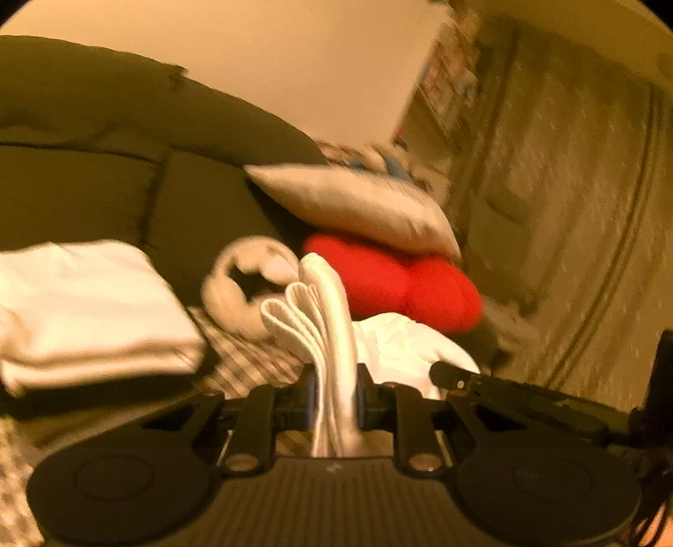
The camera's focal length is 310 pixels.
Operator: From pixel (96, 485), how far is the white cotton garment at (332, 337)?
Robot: about 118 mm
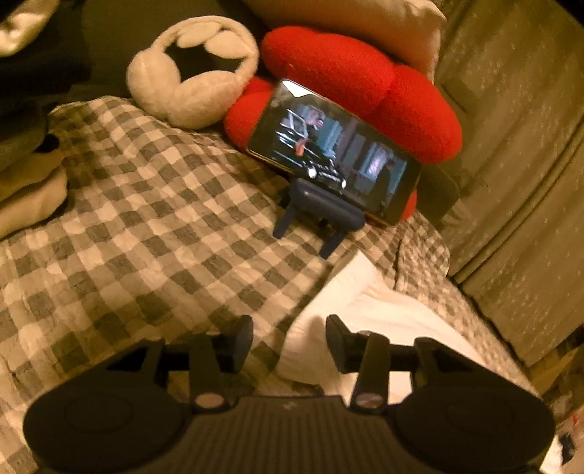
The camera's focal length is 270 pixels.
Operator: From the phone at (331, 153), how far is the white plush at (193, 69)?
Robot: about 227 mm
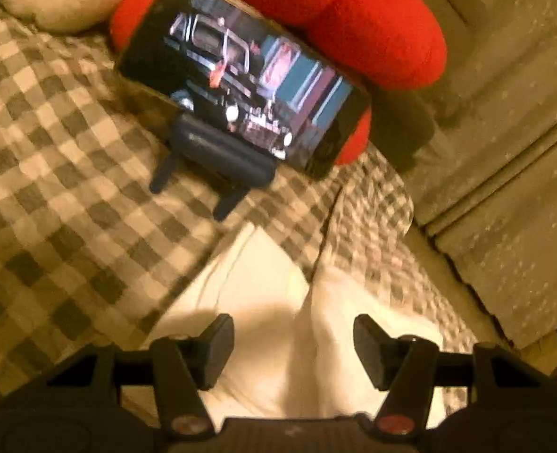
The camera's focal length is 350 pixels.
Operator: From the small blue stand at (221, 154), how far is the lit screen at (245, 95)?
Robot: about 40 mm
